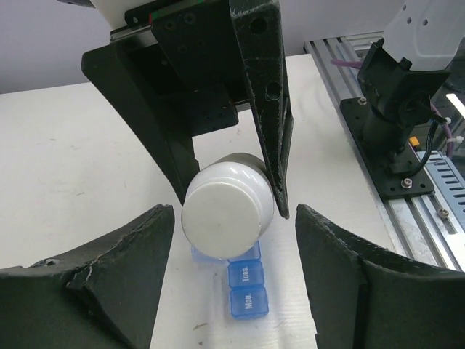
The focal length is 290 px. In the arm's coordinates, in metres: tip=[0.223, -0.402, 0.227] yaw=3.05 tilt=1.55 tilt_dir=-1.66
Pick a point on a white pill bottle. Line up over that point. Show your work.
White pill bottle: pixel (228, 209)
Spot straight below the gripper: (232, 211)
Error right in the image: about 0.000 m
Error up in the image: about -0.007 m
Image right, in the arm's axes = (cos(yaw), sin(yaw)) = (cos(3.05), sin(3.05)) = (-0.996, 0.091)
Image up, in the arm's axes = (-sin(yaw), cos(yaw)) = (-0.091, -0.996)
Move = error right * image right + error up * image up = 0.000 * (-0.996, 0.091) + (-0.007) * (-0.091, -0.996) = (0.001, 0.007) m
Goal = tip + move = (0.223, -0.402) + (0.001, 0.007) = (0.224, -0.395) m
Distance to move = sqrt(0.001^2 + 0.007^2) = 0.007 m
Lined up before the move (within 0.02 m)? 0.007 < 0.02, so yes
